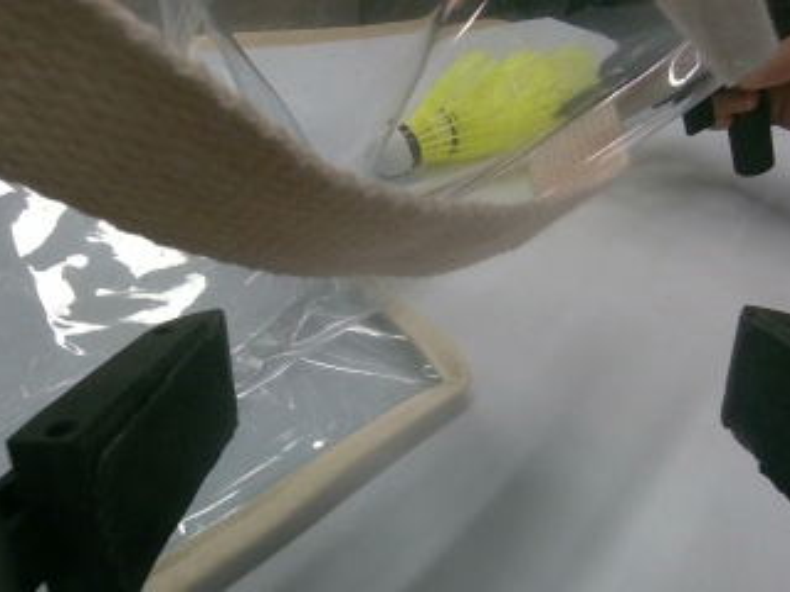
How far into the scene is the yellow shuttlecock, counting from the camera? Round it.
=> Close to 12 inches.
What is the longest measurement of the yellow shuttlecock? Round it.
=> 5 inches.
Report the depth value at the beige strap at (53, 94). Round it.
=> Roughly 2 inches.
